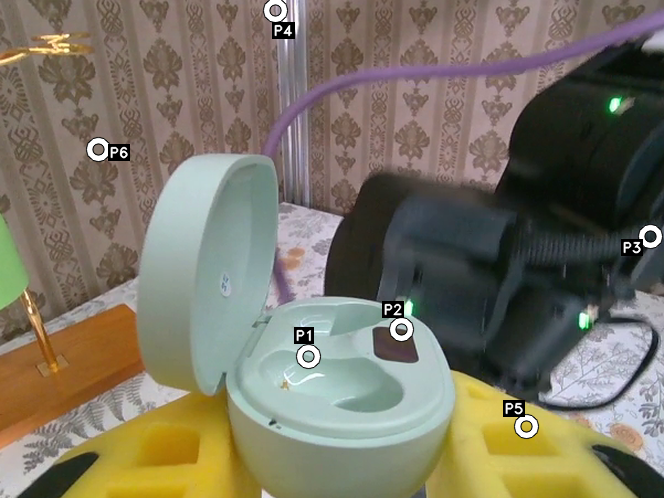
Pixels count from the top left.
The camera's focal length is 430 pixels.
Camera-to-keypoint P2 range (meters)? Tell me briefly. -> Seen from the camera, keypoint P2 lies at a depth of 0.090 meters.
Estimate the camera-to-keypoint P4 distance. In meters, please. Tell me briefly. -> From the lens, keypoint P4 is about 0.795 meters away.
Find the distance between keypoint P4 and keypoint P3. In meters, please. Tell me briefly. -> The segment joining keypoint P4 and keypoint P3 has a length of 0.812 meters.
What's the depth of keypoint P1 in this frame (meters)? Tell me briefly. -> From the lens, keypoint P1 is about 0.077 meters away.
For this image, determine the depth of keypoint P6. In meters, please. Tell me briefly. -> From where the picture was taken, keypoint P6 is about 0.583 meters away.
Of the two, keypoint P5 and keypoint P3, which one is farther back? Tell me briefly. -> Of keypoint P5 and keypoint P3, the one sitting further away is keypoint P3.
